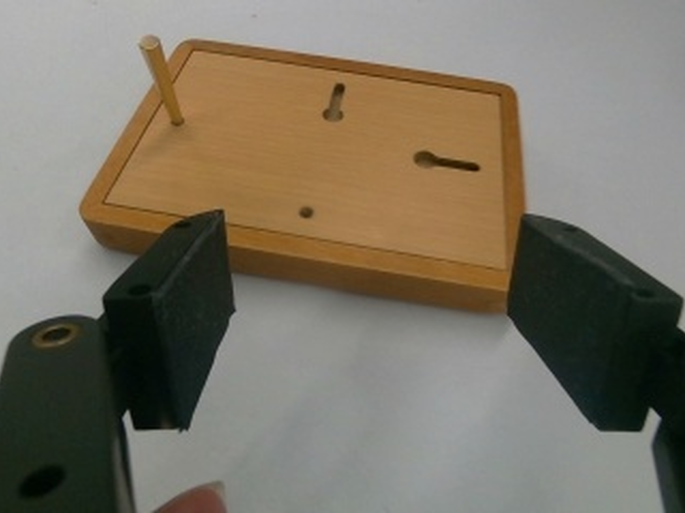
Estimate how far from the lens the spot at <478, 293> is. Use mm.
About 170 mm.
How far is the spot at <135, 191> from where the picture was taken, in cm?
About 18 cm.
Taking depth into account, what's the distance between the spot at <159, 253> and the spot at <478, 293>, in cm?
About 12 cm.
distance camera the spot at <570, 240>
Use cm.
About 9 cm.
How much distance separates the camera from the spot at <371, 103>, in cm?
About 22 cm.
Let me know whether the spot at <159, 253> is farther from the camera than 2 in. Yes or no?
Yes.
